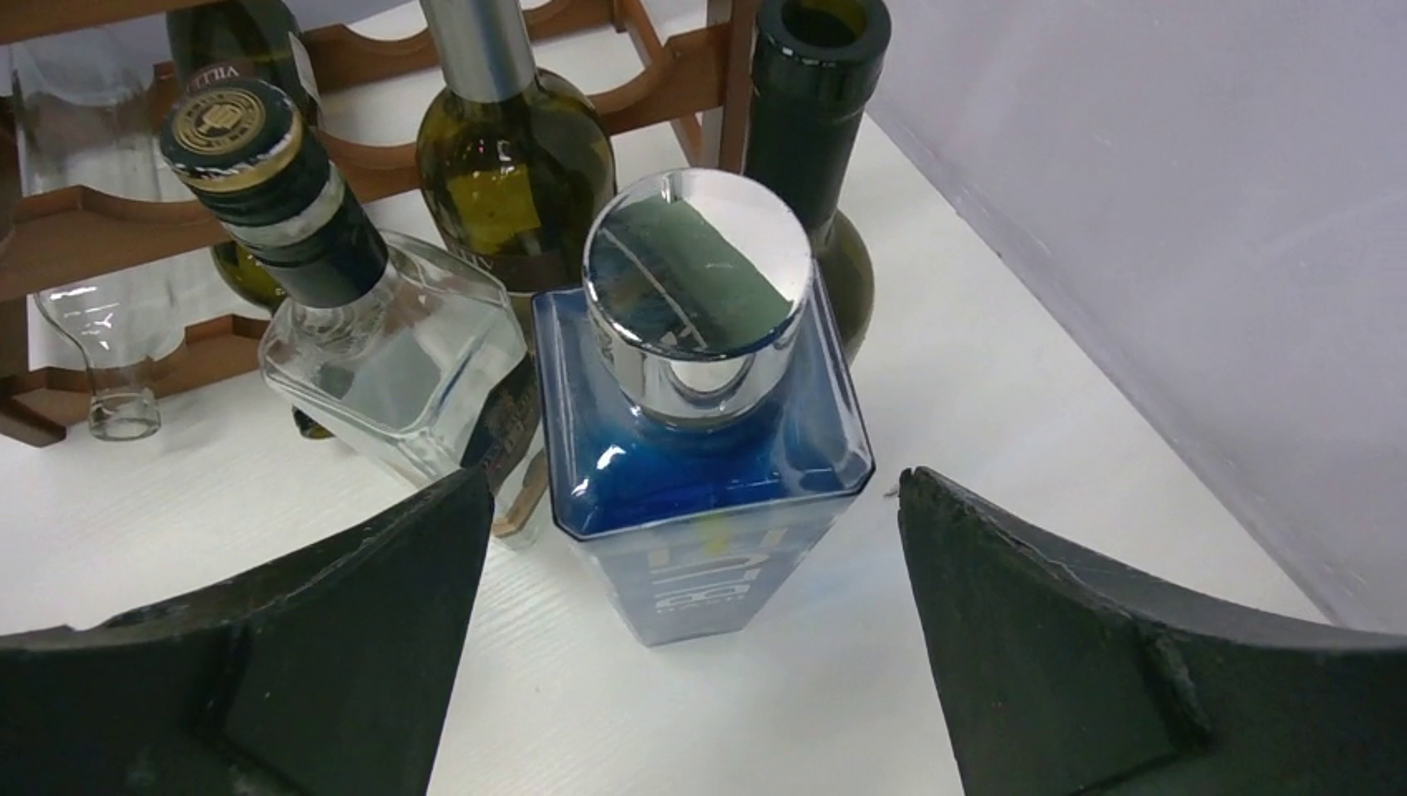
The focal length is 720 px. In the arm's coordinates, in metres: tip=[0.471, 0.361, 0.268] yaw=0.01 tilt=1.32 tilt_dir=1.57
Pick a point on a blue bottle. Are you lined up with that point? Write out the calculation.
Blue bottle: pixel (704, 431)
Where the gripper would land, going straight down: (692, 481)
Offset right in the image ≈ 0.001 m
Offset up in the image ≈ 0.000 m
Image right, in the arm's axes = (cos(yaw), sin(yaw)) = (cos(0.01), sin(0.01)) = (1.000, 0.010)
Image up, in the arm's axes = (-sin(yaw), cos(yaw)) = (-0.010, 1.000)
Move = offset right × image right + offset up × image up = 0.001 × (1.000, 0.010) + 0.000 × (-0.010, 1.000) = (0.001, 0.000) m
Goal = tip + move = (0.471, 0.361) + (0.001, 0.000) = (0.472, 0.361) m
Distance to move = √(0.001² + 0.000²) = 0.001 m
Lined up (within 0.02 m)? 0.001 < 0.02, so yes
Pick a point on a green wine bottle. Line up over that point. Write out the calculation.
Green wine bottle: pixel (505, 158)
Where the gripper would land, going straight down: (692, 481)
Offset right in the image ≈ -0.063 m
Offset up in the image ≈ 0.129 m
Image right, in the arm's axes = (cos(yaw), sin(yaw)) = (cos(0.01), sin(0.01)) = (1.000, 0.010)
Image up, in the arm's axes = (-sin(yaw), cos(yaw)) = (-0.010, 1.000)
Move = offset right × image right + offset up × image up = -0.063 × (1.000, 0.010) + 0.129 × (-0.010, 1.000) = (-0.064, 0.128) m
Goal = tip + move = (0.471, 0.361) + (-0.064, 0.128) = (0.407, 0.489) m
Distance to move = √((-0.064)² + 0.128²) = 0.143 m
Lined up already (within 0.02 m)? 0.143 ≥ 0.02, so no
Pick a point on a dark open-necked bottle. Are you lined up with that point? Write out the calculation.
Dark open-necked bottle: pixel (813, 135)
Where the gripper would land, going straight down: (692, 481)
Offset right in the image ≈ 0.026 m
Offset up in the image ≈ 0.078 m
Image right, in the arm's axes = (cos(yaw), sin(yaw)) = (cos(0.01), sin(0.01)) = (1.000, 0.010)
Image up, in the arm's axes = (-sin(yaw), cos(yaw)) = (-0.010, 1.000)
Move = offset right × image right + offset up × image up = 0.026 × (1.000, 0.010) + 0.078 × (-0.010, 1.000) = (0.025, 0.078) m
Goal = tip + move = (0.471, 0.361) + (0.025, 0.078) = (0.496, 0.439) m
Distance to move = √(0.025² + 0.078²) = 0.082 m
Lined up (within 0.02 m)? 0.082 ≥ 0.02, so no
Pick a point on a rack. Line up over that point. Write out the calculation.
Rack: pixel (102, 218)
Where the gripper would land, going straight down: (692, 481)
Offset right in the image ≈ -0.245 m
Offset up in the image ≈ 0.145 m
Image right, in the arm's axes = (cos(yaw), sin(yaw)) = (cos(0.01), sin(0.01)) = (1.000, 0.010)
Image up, in the arm's axes = (-sin(yaw), cos(yaw)) = (-0.010, 1.000)
Move = offset right × image right + offset up × image up = -0.245 × (1.000, 0.010) + 0.145 × (-0.010, 1.000) = (-0.246, 0.143) m
Goal = tip + move = (0.471, 0.361) + (-0.246, 0.143) = (0.225, 0.504) m
Distance to move = √((-0.246)² + 0.143²) = 0.285 m
Lined up already (within 0.02 m)? 0.285 ≥ 0.02, so no
